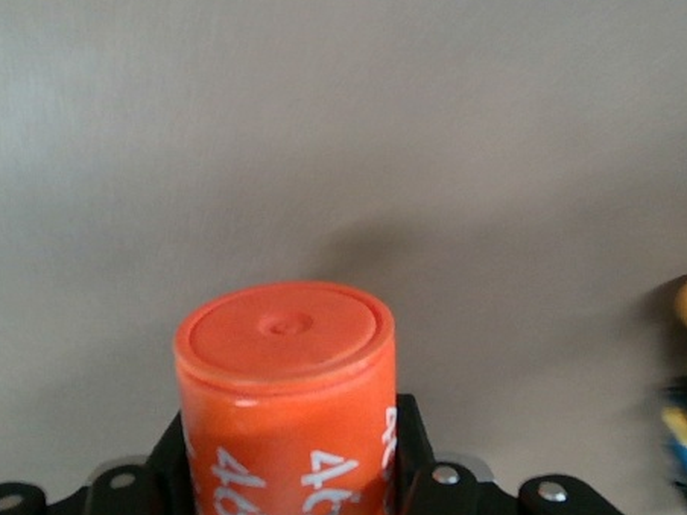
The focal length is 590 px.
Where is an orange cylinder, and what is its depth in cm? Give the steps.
Position in the image: (284, 363)
Endpoints: (184, 423), (394, 419)
Span in the image = √((394 - 184)² + (423 - 419)²) = 210 px
True span ≈ 4.1 cm
Depth = focal length × true span / span in the image = 590 × 4.1 / 210 = 11.5 cm
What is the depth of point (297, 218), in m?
0.165
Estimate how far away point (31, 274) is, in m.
0.172
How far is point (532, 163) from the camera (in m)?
0.159
